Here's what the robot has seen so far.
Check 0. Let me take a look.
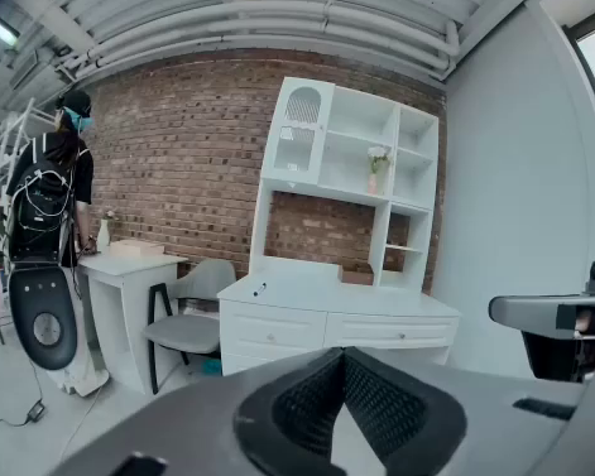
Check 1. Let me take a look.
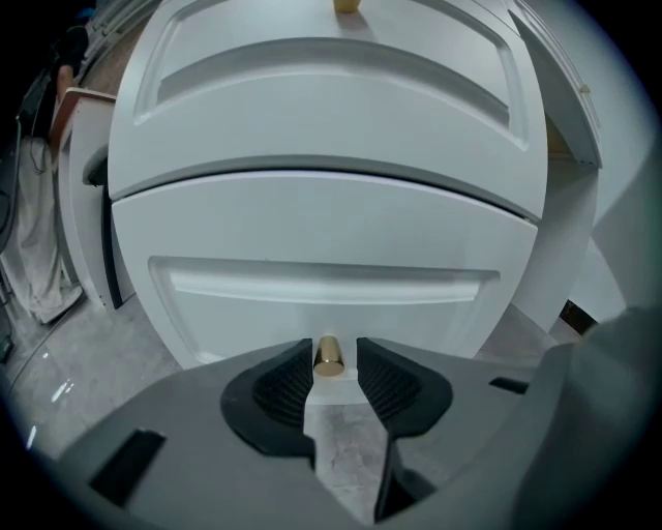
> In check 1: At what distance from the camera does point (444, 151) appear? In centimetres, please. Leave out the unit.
6.1
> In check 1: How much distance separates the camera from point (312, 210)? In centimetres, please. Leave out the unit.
7.5
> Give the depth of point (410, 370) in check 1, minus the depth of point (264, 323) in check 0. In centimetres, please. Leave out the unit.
-58.2
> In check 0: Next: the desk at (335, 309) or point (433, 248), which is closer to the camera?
desk at (335, 309)
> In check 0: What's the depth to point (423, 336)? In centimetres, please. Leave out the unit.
60.1
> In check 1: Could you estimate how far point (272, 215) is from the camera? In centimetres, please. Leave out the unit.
7.5
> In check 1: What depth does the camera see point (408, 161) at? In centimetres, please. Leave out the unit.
6.4
